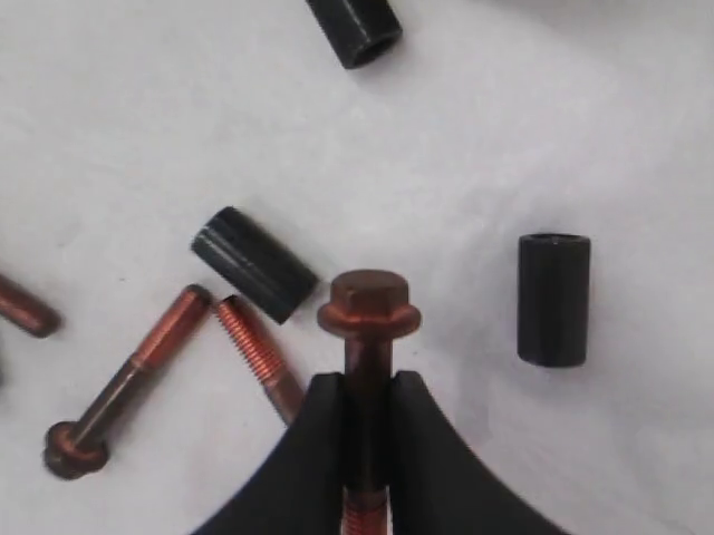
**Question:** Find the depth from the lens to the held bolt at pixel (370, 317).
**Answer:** The depth is 98 millimeters.

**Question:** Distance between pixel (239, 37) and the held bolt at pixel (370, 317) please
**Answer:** My estimate is 97 millimeters.

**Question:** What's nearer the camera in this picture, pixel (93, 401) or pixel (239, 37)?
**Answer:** Pixel (239, 37) is closer.

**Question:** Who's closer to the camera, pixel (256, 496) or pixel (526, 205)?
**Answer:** Should be pixel (256, 496).

